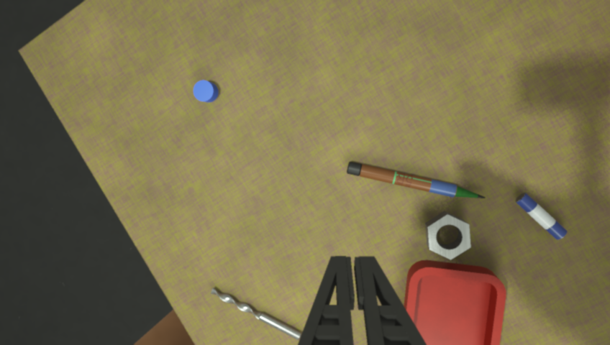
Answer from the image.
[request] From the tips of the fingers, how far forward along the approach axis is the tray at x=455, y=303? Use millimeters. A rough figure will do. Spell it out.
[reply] One hundred seventy-five millimetres.
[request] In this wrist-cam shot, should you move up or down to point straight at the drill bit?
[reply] Down.
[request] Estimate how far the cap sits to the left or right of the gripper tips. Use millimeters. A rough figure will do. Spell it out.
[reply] One hundred three millimetres left.
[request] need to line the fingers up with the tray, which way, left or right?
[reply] Right.
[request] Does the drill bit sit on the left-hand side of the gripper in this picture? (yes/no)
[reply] Yes.
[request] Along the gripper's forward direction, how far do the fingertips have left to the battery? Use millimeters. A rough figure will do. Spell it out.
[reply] One hundred ninety-five millimetres.
